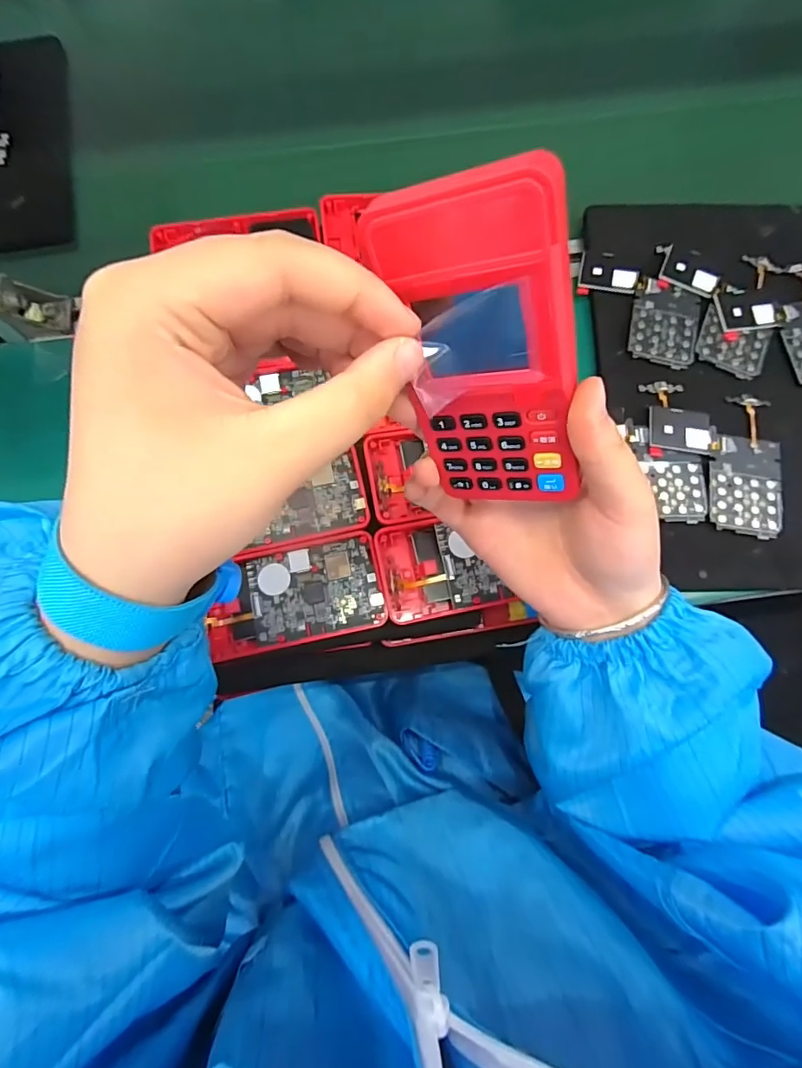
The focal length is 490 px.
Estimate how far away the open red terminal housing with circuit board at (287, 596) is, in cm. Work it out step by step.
Opposite edges: (207, 617), (379, 578)
Physical size ≈ 10.9 cm
Size in pixels = √((379 − 207)² + (617 − 578)²) = 176 px
Distance = focal length × physical size / size in pixels = 490 × 10.9 / 176 = 30.3 cm
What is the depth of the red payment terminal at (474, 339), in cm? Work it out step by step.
Opposite edges: (461, 171), (483, 501)
Physical size ≈ 11.5 cm
Size in pixels = √((483 − 461)² + (501 − 171)²) = 331 px
Distance = focal length × physical size / size in pixels = 490 × 11.5 / 331 = 17.0 cm
